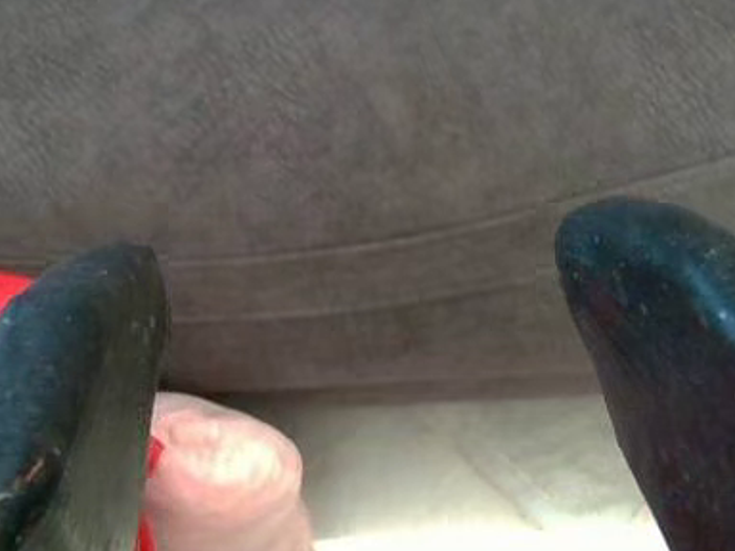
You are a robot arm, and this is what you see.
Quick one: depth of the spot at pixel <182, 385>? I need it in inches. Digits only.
16.6
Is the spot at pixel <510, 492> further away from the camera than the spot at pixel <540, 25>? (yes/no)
Yes
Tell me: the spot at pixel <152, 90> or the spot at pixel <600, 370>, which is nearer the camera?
spot at pixel <600, 370>
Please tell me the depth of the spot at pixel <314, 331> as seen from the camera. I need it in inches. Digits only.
15.4
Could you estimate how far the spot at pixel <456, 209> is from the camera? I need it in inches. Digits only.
13.6
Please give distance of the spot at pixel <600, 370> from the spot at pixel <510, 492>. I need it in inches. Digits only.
24.2
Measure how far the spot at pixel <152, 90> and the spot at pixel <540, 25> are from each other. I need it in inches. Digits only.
6.6
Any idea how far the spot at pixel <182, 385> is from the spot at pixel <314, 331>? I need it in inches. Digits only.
3.5
